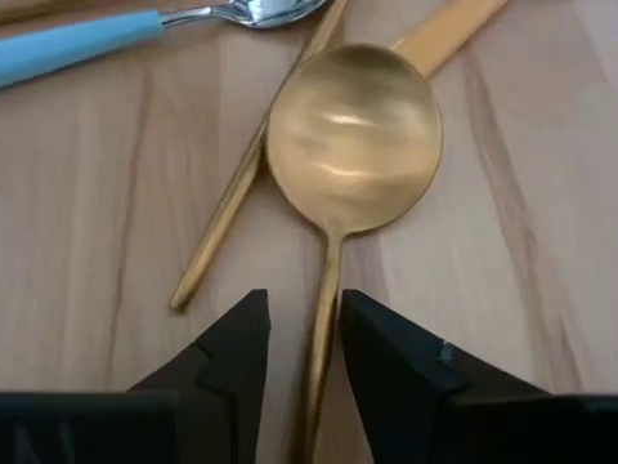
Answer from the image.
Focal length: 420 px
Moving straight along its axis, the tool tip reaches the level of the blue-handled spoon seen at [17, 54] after 0.049 m.
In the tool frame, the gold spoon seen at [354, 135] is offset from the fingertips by 0.015 m to the right, 0.040 m up and 0.024 m forward.
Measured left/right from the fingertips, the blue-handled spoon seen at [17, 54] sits 0.090 m to the left.
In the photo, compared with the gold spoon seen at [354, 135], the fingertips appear lower.
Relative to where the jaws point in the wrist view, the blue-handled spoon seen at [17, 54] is 0.063 m up.
